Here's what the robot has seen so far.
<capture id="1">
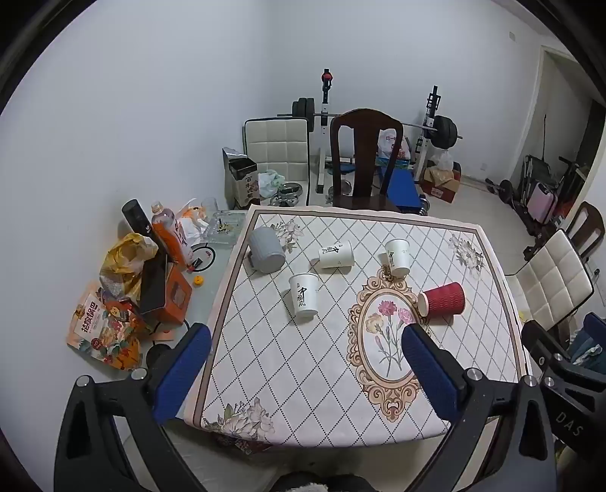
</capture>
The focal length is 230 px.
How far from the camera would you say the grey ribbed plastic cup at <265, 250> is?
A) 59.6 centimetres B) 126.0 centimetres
A
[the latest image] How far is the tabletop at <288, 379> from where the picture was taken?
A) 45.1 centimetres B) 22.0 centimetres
A
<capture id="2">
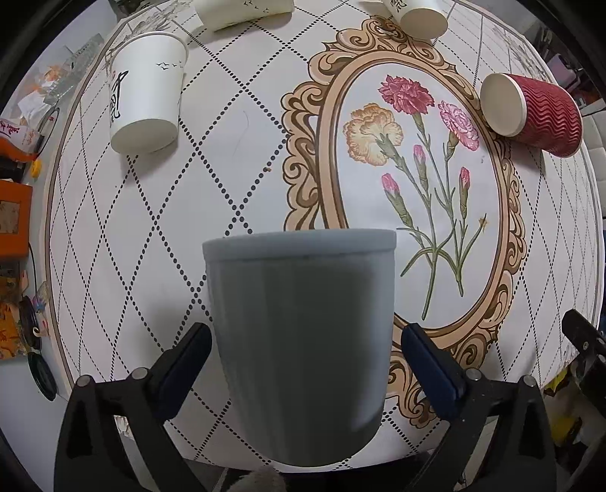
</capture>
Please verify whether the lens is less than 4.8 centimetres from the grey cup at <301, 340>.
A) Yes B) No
B
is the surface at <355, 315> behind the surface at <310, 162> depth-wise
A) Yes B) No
B
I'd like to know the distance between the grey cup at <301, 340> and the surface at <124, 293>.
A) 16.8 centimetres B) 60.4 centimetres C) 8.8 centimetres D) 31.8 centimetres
A
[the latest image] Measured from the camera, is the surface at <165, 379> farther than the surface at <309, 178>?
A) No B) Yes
A
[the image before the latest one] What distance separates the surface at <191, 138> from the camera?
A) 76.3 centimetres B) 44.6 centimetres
A
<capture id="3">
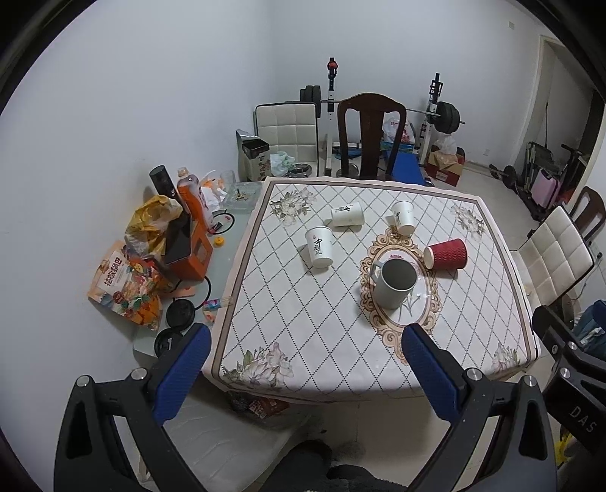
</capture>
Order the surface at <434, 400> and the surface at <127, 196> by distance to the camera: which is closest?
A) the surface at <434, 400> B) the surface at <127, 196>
A
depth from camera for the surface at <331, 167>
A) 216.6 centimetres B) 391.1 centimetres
A
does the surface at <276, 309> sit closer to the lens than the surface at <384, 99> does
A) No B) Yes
B
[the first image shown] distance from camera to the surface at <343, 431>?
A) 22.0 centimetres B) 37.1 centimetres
B
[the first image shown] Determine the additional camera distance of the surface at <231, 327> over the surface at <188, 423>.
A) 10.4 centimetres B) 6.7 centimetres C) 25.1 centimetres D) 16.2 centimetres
D
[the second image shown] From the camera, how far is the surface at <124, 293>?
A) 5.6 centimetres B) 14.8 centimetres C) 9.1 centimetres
B
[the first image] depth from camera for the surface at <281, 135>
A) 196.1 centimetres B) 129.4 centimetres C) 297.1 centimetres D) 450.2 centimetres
B
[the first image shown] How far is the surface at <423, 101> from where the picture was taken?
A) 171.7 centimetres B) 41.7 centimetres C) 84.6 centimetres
A
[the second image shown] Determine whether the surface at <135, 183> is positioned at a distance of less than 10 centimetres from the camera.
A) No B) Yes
A
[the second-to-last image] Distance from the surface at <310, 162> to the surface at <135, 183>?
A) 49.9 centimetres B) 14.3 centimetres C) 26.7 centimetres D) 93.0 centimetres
B
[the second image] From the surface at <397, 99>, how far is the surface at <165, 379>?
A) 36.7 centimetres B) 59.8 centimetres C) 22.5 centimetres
C
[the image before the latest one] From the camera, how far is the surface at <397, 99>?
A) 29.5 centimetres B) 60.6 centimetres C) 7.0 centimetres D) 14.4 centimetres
D
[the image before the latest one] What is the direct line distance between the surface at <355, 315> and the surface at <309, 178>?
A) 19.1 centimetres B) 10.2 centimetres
B
